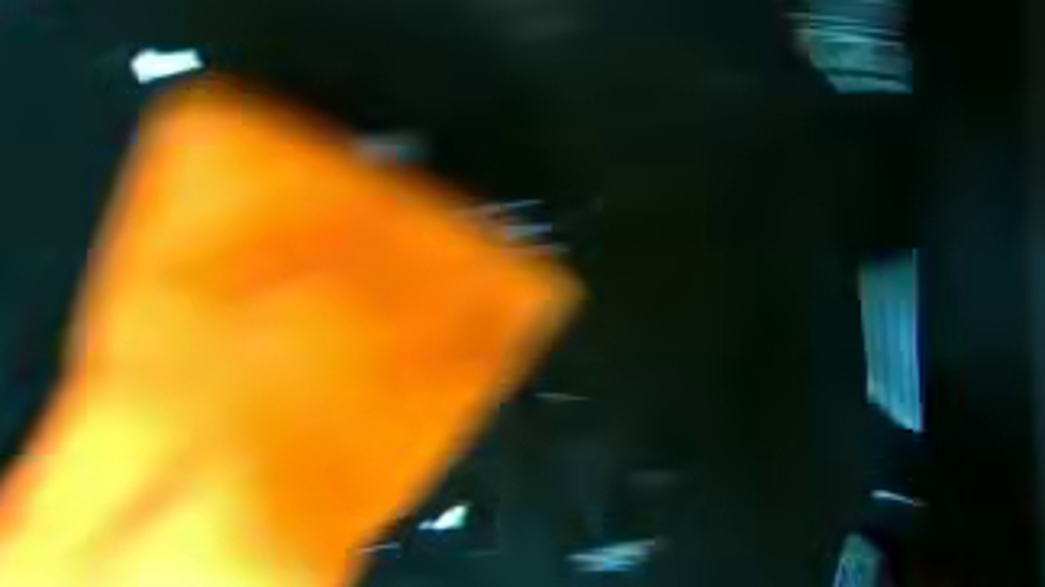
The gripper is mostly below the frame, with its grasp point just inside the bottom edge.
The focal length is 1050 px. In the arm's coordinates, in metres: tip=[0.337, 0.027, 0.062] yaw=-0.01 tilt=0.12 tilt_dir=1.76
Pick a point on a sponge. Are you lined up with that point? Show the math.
Sponge: pixel (253, 420)
Where the gripper would land: (403, 312)
Error right in the image ≈ -0.021 m
Error up in the image ≈ -0.016 m
Image right, in the arm's axes = (cos(yaw), sin(yaw)) = (cos(-0.01), sin(-0.01)) = (1.000, -0.010)
Image up, in the arm's axes = (-sin(yaw), cos(yaw)) = (0.010, 1.000)
Move = error right * image right + error up * image up = -0.021 * (1.000, -0.010) + (-0.016) * (0.010, 1.000) = (-0.021, -0.016) m
Goal = tip + move = (0.337, 0.027) + (-0.021, -0.016) = (0.316, 0.011) m
Distance to move = sqrt((-0.021)^2 + (-0.016)^2) = 0.026 m
Lined up (within 0.02 m)? 0.026 >= 0.02, so no
